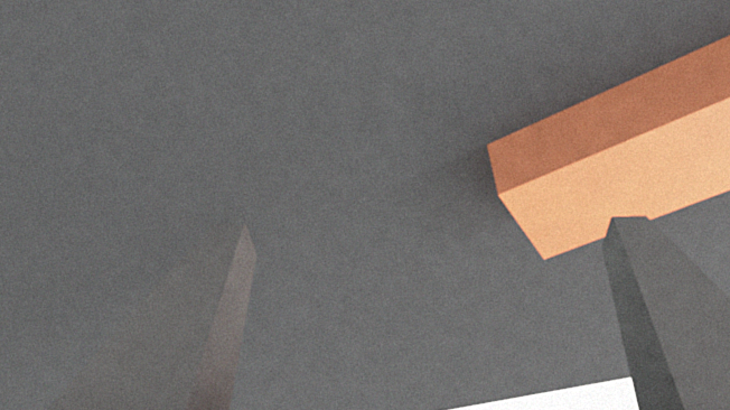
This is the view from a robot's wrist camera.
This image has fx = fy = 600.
**Question:** Tell me the sideways offset of the block located at (705, 120) relative to the end effector. Use millimeters. Positive means right.
**Answer:** 66

**Question:** By how much, and which way, is pixel (233, 198) off to the side of the gripper? Use millimeters. Count right as positive.
**Answer:** -56

**Question:** In gripper-forward terms, how far away is the block located at (705, 120) from the tips? Use millimeters.
**Answer:** 36

**Question:** How far is pixel (508, 80) beyond where the jaws currently end, along the gripper axis? Use millimeters.
**Answer:** 53

**Question:** How far is pixel (233, 198) beyond where the jaws currently end, along the gripper axis? Use millimeters.
**Answer:** 47

**Question:** Gripper pointing at pixel (508, 80) with under 10 mm of offset from its axis?
**Answer:** no

